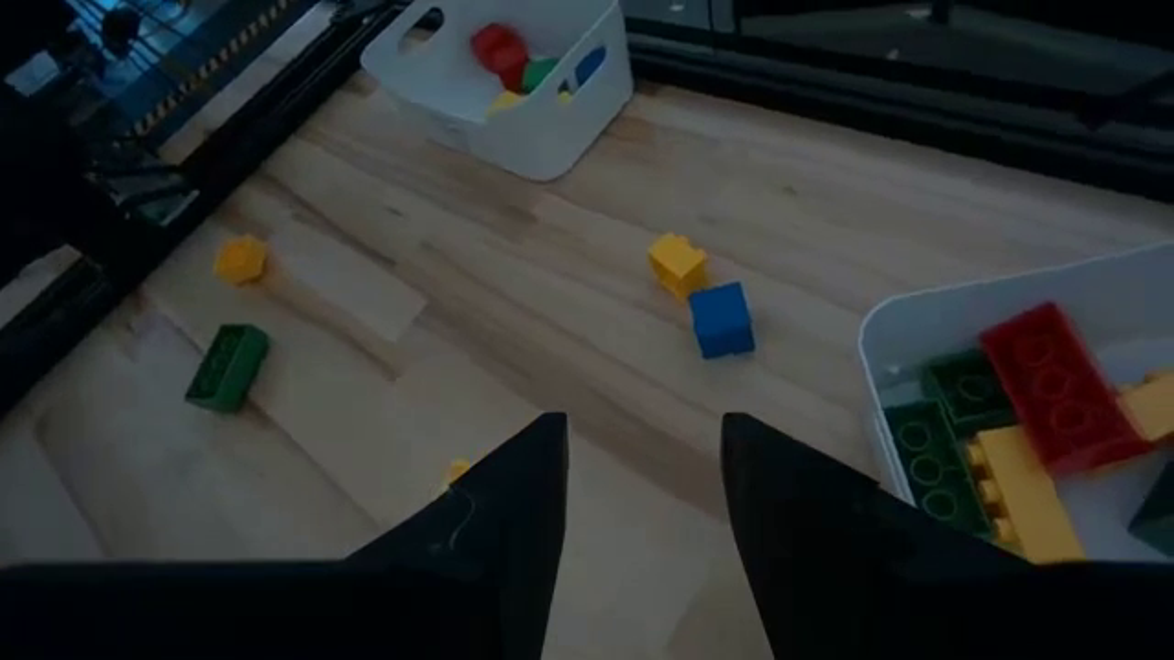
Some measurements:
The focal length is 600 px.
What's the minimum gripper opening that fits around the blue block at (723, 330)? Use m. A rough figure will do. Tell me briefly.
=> The real-world width of the blue block at (723, 330) is close to 0.03 m.
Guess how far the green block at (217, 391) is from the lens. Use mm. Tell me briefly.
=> The estimated depth of the green block at (217, 391) from the camera is 425 mm.
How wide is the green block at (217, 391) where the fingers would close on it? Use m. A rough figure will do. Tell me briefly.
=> For the green block at (217, 391), the width is 0.04 m.
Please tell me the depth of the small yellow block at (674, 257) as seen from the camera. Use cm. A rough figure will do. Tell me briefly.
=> From the viewpoint of this photo, the small yellow block at (674, 257) is 36 cm away.
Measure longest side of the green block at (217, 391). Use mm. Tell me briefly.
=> Measured end to end, the green block at (217, 391) is approximately 65 mm.
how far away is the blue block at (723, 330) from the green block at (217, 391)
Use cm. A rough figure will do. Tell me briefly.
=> Between the green block at (217, 391) and the blue block at (723, 330), the distance is 36 cm.
